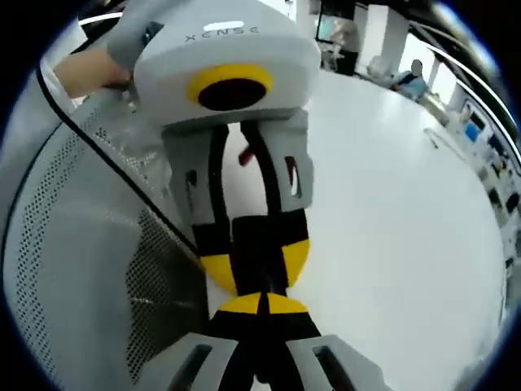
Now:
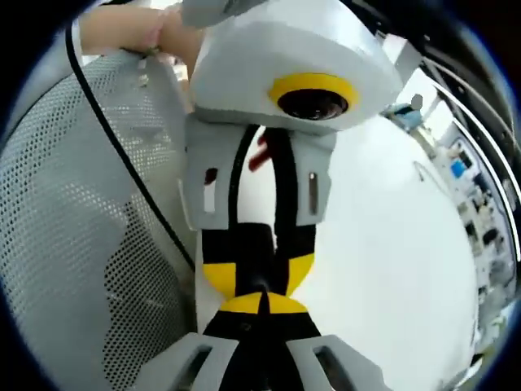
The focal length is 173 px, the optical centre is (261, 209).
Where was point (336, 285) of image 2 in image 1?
[344, 267]
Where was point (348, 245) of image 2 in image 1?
[356, 224]
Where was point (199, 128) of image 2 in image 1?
[168, 135]
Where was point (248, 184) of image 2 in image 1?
[243, 177]
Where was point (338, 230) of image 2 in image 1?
[343, 210]
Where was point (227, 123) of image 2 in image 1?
[189, 125]
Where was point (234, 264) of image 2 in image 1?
[221, 250]
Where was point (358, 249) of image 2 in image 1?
[367, 227]
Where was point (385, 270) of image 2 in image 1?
[401, 248]
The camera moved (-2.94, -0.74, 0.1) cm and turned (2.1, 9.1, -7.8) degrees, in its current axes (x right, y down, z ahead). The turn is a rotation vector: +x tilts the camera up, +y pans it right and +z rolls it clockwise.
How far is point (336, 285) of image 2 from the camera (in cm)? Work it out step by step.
In image 1: (344, 267)
Lens distortion: too large to triangulate
Depth by eye ≈ 15.2 cm
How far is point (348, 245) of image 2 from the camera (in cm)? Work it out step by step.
In image 1: (356, 224)
Lens distortion: too large to triangulate
Depth by eye ≈ 18.0 cm
